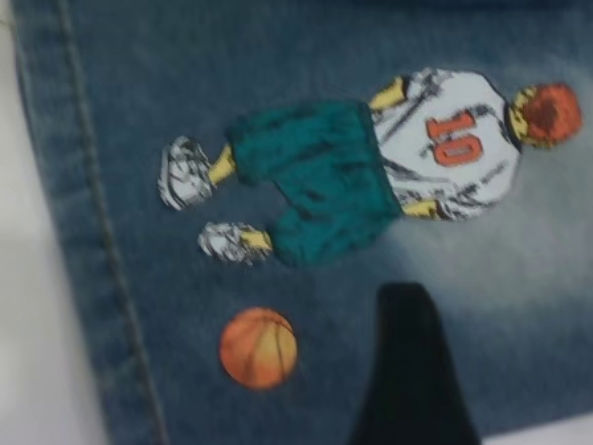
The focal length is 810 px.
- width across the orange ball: 2.5 centimeters
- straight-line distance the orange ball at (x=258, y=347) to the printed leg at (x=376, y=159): 7.6 centimeters
